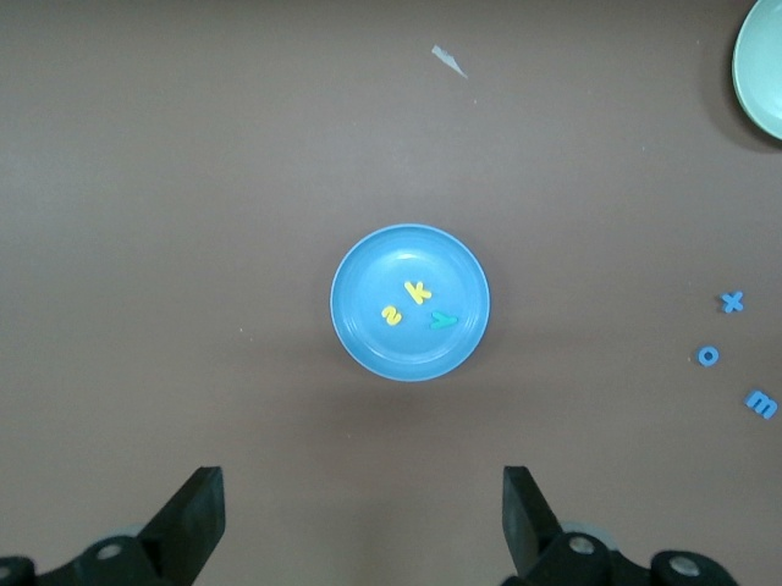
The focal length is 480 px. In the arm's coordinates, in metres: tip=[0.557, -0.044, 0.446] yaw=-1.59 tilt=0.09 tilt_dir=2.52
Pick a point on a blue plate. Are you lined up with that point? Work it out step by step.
Blue plate: pixel (408, 287)
Spot straight below the gripper: (405, 289)
Gap right in the picture ~ 0.004 m
Gap up in the picture ~ 0.002 m
Picture right, in the arm's axes = (cos(yaw), sin(yaw)) = (cos(-1.59), sin(-1.59)) = (-0.019, -1.000)
Picture up, in the arm's axes = (-sin(yaw), cos(yaw)) = (1.000, -0.019)
Move = gap right * picture right + gap up * picture up = 0.004 * (-0.019, -1.000) + 0.002 * (1.000, -0.019) = (0.002, -0.004) m
Goal = tip + move = (0.557, -0.044) + (0.002, -0.004) = (0.559, -0.048) m
Length of the move = sqrt(0.002**2 + (-0.004)**2) = 0.004 m
Lined up (within 0.02 m)? 0.004 < 0.02, so yes
